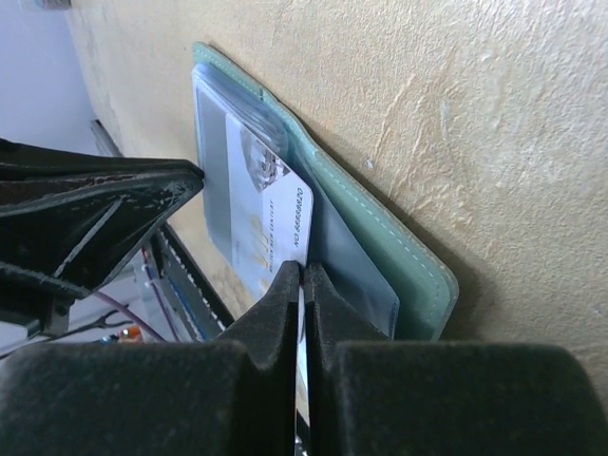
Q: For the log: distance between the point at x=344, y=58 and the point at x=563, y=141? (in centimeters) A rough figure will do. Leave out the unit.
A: 6
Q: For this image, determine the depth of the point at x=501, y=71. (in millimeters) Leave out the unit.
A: 74
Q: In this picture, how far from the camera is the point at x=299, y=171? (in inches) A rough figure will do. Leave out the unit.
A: 5
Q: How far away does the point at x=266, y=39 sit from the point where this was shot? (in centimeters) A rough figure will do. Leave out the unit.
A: 14
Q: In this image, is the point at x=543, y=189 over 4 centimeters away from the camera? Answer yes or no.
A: Yes.
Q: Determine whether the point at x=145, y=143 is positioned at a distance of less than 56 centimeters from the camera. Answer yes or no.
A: Yes.
